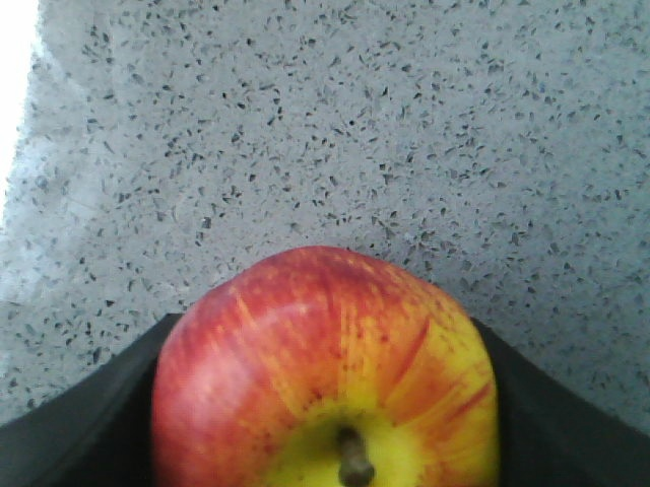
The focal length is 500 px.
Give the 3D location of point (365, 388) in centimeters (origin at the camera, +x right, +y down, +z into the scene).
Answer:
(0.6, 2.5, 7.7)

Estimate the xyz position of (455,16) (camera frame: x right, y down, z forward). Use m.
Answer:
(0.039, -0.064, 0.154)

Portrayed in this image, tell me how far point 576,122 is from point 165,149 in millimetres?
130

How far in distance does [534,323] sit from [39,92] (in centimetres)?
16.5

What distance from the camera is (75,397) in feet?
0.267

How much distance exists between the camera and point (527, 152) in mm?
164

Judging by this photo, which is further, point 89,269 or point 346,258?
point 89,269

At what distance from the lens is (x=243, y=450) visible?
7.5 centimetres

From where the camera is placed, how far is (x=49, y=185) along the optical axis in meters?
0.144

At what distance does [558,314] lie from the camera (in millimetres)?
166

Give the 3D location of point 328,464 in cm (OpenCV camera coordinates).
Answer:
(0.0, 3.7, 7.8)

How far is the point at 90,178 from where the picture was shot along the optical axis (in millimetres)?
146

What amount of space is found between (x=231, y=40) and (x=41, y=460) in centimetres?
12.0

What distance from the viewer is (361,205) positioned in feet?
0.490

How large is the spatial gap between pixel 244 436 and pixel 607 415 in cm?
5.5

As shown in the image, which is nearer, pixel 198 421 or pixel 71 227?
pixel 198 421

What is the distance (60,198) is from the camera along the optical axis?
0.146m

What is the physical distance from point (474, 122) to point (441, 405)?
0.107 m

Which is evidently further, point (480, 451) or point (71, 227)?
point (71, 227)

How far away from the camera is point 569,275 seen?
0.545 feet

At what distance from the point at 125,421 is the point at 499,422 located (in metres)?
0.060
